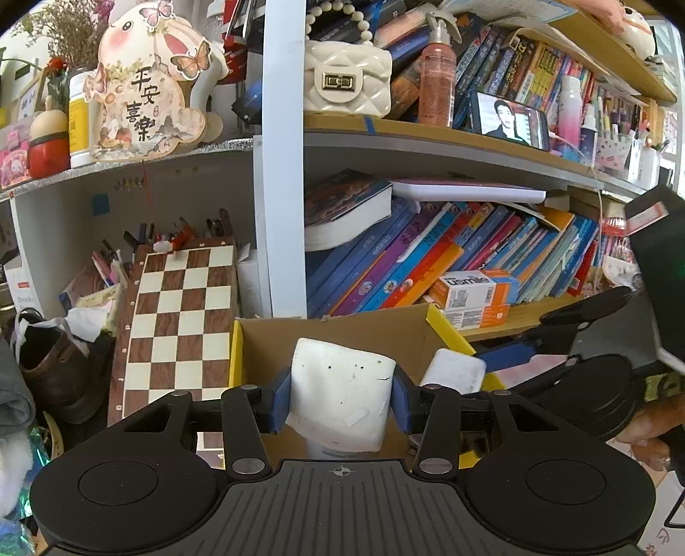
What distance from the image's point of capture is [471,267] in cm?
48.9

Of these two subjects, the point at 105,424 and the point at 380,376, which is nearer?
the point at 380,376

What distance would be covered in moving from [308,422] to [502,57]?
21.32 inches

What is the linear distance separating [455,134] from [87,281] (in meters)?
0.629

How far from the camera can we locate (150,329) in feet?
1.030

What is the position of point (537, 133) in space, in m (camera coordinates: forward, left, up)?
(0.376, -0.296, 0.247)

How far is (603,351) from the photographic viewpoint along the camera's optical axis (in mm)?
120

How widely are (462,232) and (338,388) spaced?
1.340 ft

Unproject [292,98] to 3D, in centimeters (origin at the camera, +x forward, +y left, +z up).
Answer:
(25.5, 4.8, 18.4)

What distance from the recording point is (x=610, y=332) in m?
0.129

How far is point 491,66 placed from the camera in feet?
1.147

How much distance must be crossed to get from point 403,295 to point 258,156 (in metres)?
0.296

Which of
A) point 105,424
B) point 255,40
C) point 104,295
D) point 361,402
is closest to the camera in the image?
point 361,402

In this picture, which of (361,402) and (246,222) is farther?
(246,222)

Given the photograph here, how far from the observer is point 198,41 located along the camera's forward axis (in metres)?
0.198

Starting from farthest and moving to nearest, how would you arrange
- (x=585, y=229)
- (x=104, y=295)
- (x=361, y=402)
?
(x=585, y=229), (x=104, y=295), (x=361, y=402)

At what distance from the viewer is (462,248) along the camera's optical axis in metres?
0.476

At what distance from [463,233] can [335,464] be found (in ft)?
1.533

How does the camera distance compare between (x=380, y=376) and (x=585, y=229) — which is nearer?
(x=380, y=376)

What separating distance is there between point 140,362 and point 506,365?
35.1cm

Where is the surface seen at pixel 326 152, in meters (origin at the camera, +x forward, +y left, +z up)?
(0.553, 0.031, 0.265)

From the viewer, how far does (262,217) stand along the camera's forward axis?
32.0cm

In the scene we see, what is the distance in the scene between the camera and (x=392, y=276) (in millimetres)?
467
